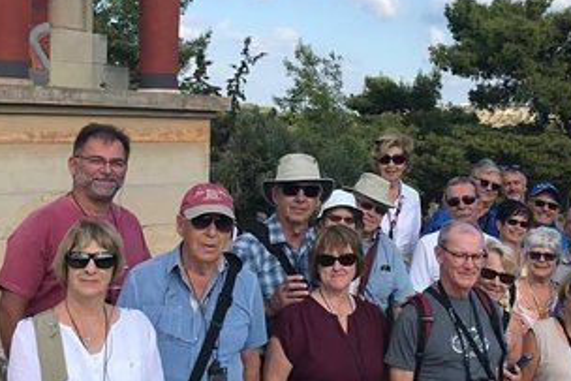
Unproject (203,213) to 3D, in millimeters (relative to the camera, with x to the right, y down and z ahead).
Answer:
(-302, 83, 3285)

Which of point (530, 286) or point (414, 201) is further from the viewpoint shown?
point (414, 201)

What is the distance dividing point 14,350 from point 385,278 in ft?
6.16

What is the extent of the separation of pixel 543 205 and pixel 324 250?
9.14 feet

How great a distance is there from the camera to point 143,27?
32.1 ft

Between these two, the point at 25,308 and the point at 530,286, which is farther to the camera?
the point at 530,286

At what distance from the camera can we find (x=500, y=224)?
5.22 metres

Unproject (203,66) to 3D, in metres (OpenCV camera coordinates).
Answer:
(-2.11, -3.26, 22.70)

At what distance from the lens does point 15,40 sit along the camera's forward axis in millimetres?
7951

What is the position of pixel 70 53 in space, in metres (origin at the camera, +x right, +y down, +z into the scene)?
(-2.46, -1.59, 10.19)

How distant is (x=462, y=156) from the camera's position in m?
24.6

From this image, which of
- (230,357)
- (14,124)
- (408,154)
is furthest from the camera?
(14,124)

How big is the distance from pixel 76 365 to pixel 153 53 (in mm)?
7182

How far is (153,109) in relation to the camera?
899 centimetres

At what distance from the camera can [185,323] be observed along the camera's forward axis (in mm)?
3307

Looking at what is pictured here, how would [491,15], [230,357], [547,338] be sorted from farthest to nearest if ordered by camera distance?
1. [491,15]
2. [547,338]
3. [230,357]

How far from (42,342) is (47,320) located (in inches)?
2.9

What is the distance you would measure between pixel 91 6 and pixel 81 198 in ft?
23.9

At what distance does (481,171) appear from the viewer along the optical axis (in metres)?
6.12

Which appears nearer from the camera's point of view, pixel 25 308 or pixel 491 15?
pixel 25 308

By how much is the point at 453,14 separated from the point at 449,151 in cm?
572

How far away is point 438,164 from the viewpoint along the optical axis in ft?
81.5

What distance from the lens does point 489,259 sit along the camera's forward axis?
405 centimetres
